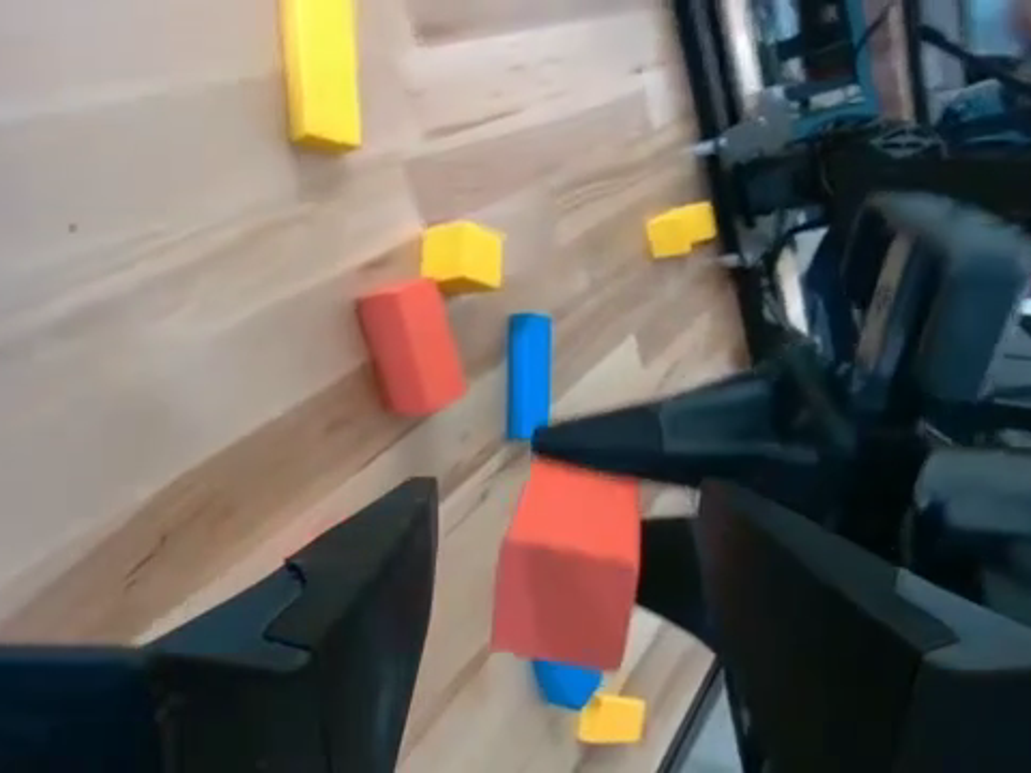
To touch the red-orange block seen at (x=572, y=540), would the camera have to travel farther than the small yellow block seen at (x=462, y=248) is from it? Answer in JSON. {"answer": "no"}
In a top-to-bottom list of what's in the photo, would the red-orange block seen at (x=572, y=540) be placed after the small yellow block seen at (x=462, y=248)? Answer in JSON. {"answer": "yes"}
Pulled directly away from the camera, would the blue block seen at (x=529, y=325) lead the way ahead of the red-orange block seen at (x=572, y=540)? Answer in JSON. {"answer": "yes"}
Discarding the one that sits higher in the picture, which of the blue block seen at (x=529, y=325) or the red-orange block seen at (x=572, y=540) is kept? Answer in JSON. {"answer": "the red-orange block"}
